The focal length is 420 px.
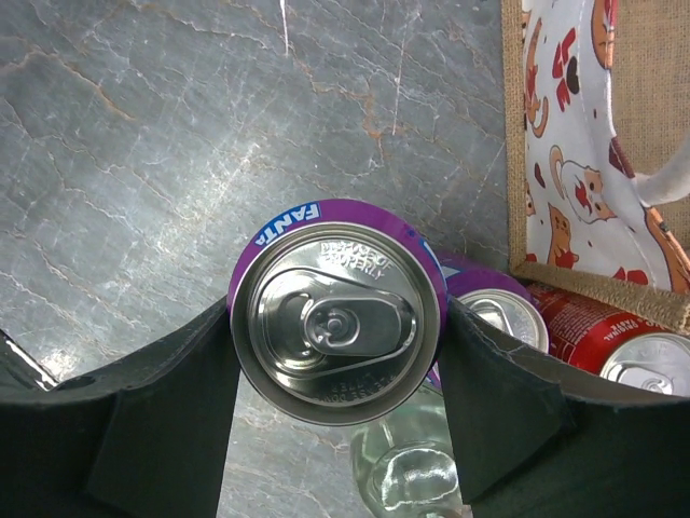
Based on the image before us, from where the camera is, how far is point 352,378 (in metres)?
0.11

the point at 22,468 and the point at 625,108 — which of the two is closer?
the point at 22,468

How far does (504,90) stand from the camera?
0.928 feet

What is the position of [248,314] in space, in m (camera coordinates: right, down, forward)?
(-0.026, 0.015, 0.114)

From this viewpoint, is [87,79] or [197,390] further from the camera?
[87,79]

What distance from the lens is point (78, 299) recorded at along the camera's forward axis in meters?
0.31

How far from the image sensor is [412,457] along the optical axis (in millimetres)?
184

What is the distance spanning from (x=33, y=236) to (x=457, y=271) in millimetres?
297

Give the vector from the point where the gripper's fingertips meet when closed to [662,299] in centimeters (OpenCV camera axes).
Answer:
(12.3, -0.2, 0.9)

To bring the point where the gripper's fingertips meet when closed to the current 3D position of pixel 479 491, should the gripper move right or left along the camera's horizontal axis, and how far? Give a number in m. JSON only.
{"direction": "right", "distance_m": 0.034}

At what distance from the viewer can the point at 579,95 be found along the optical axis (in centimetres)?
17.2

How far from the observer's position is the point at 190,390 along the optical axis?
0.300ft

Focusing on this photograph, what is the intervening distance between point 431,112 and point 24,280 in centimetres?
31.7

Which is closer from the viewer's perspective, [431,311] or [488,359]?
[488,359]

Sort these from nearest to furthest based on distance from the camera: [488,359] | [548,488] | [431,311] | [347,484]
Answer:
[548,488], [488,359], [431,311], [347,484]

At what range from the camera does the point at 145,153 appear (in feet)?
0.96

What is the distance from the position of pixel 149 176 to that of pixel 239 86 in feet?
0.29

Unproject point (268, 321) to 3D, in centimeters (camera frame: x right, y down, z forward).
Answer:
(-2.0, 1.6, 11.3)

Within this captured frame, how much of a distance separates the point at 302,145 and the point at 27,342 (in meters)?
0.25

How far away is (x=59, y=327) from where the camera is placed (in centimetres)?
31.0

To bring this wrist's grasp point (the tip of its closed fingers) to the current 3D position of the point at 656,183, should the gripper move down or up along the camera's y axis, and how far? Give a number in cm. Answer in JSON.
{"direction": "up", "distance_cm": 4.2}

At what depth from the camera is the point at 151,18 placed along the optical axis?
0.28 meters

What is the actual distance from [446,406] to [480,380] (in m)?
0.04

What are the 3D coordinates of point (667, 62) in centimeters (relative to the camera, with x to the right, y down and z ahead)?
(21.3, -13.1, 27.6)

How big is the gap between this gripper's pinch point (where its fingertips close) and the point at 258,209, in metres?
0.17

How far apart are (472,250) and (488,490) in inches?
8.69

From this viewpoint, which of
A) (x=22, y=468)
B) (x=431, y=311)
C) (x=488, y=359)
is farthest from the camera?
(x=431, y=311)
